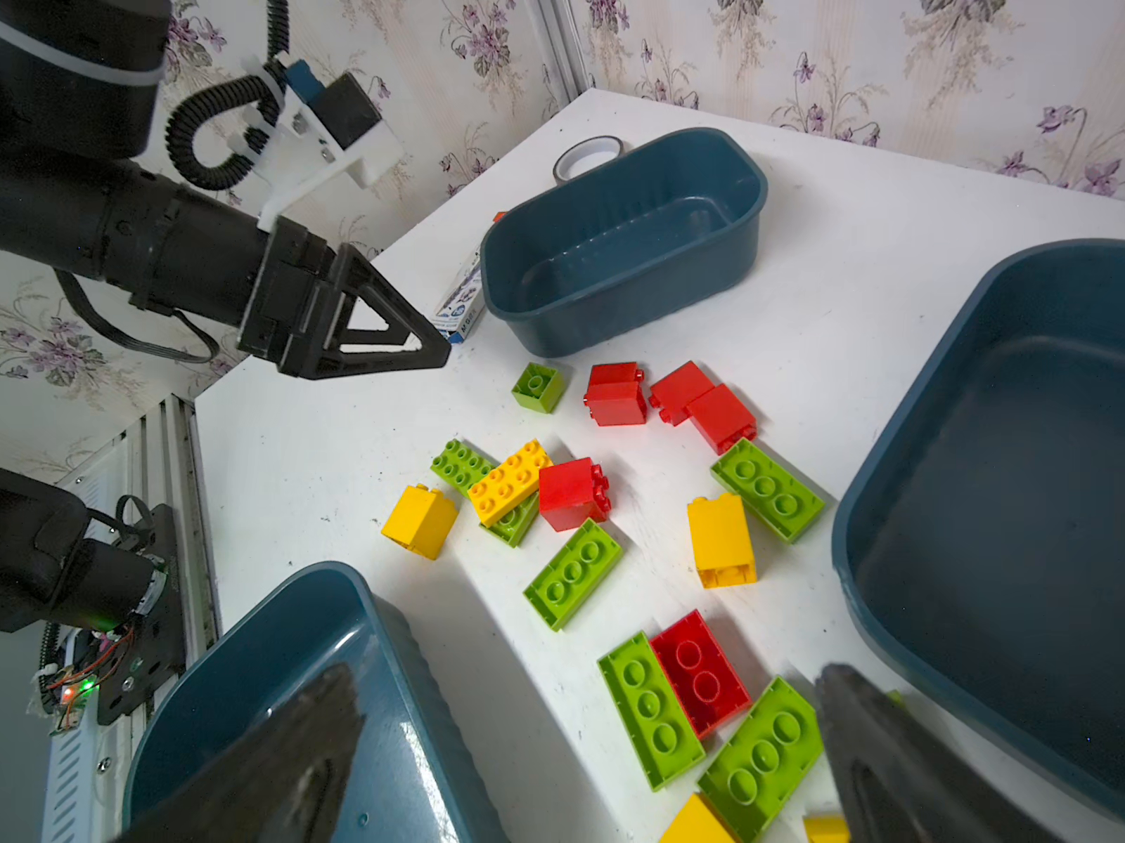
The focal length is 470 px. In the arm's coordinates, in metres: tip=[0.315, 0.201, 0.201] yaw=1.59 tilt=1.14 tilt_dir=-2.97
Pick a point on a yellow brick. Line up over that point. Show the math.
Yellow brick: at (510, 484)
Going straight down, the gripper lands at: (695, 751)
Error right in the picture ≈ -0.109 m
Error up in the picture ≈ 0.155 m
Picture right, in the arm's axes = (cos(yaw), sin(yaw)) = (cos(1.59), sin(1.59)) = (-0.019, 1.000)
Picture up, in the arm's axes = (-sin(yaw), cos(yaw)) = (-1.000, -0.019)
Move = error right * picture right + error up * picture up = -0.109 * (-0.019, 1.000) + 0.155 * (-1.000, -0.019) = (-0.153, -0.112) m
Goal = tip + move = (0.315, 0.201) + (-0.153, -0.112) = (0.162, 0.089) m
Length of the move = sqrt((-0.153)^2 + (-0.112)^2) = 0.190 m
Already lined up (within 0.02 m)? 0.190 >= 0.02, so no
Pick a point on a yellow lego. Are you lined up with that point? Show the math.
Yellow lego: at (421, 519)
Going straight down, the gripper lands at: (695, 751)
Error right in the picture ≈ -0.177 m
Error up in the picture ≈ 0.138 m
Picture right, in the arm's axes = (cos(yaw), sin(yaw)) = (cos(1.59), sin(1.59)) = (-0.019, 1.000)
Picture up, in the arm's axes = (-sin(yaw), cos(yaw)) = (-1.000, -0.019)
Move = error right * picture right + error up * picture up = -0.177 * (-0.019, 1.000) + 0.138 * (-1.000, -0.019) = (-0.135, -0.180) m
Goal = tip + move = (0.315, 0.201) + (-0.135, -0.180) = (0.180, 0.021) m
Length of the move = sqrt((-0.135)^2 + (-0.180)^2) = 0.225 m
Lined up (within 0.02 m)? 0.225 >= 0.02, so no
